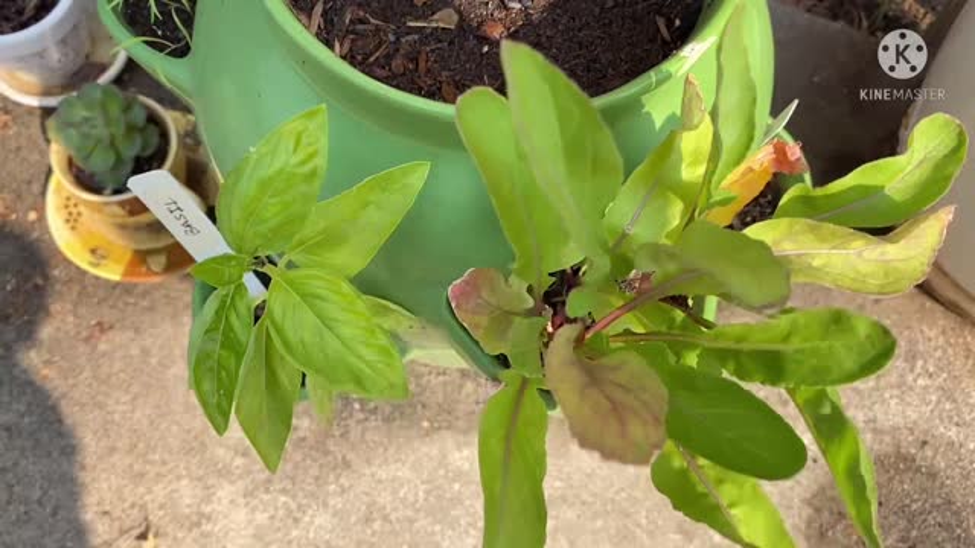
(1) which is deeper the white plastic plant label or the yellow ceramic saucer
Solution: yellow ceramic saucer
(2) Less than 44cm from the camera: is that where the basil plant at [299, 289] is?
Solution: no
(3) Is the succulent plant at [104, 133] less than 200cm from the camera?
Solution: yes
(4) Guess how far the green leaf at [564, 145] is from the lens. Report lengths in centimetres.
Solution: 80
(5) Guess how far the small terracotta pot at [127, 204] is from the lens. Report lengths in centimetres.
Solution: 123
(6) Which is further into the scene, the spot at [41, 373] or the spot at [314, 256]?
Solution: spot at [41, 373]
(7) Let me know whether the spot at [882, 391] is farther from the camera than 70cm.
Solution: yes
